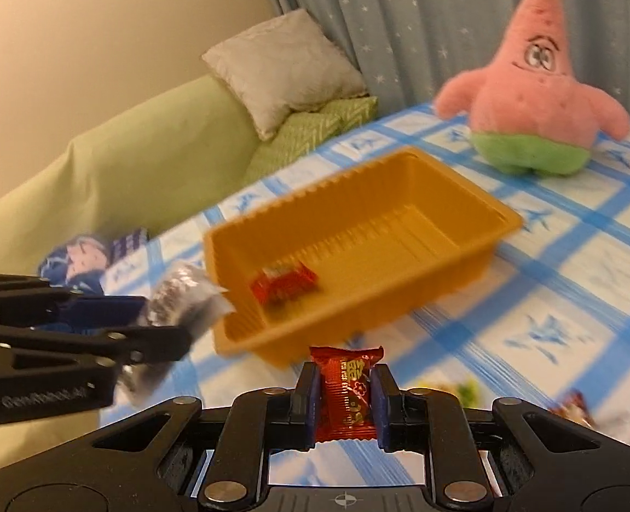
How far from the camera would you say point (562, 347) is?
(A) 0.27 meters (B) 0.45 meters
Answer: A
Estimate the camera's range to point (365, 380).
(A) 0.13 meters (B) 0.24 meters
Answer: A
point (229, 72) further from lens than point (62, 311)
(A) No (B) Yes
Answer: B
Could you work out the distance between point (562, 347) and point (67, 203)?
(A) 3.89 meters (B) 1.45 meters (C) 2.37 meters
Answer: B
